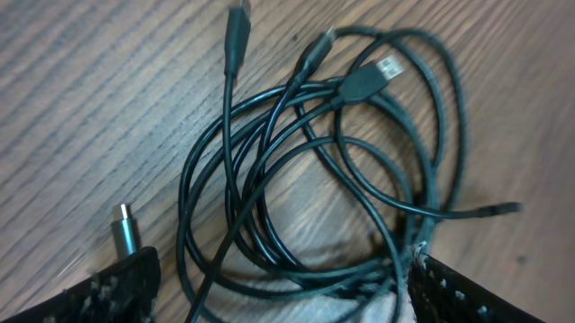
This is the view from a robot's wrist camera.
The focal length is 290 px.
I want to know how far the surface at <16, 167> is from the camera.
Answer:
13.6 centimeters
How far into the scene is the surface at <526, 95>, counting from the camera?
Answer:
21.2 centimeters
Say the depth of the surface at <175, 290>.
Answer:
14.6 centimeters
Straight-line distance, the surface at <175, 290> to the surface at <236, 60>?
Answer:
12.1 centimeters
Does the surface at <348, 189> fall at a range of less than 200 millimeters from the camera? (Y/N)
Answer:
Y
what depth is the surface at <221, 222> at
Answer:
15.5 centimeters
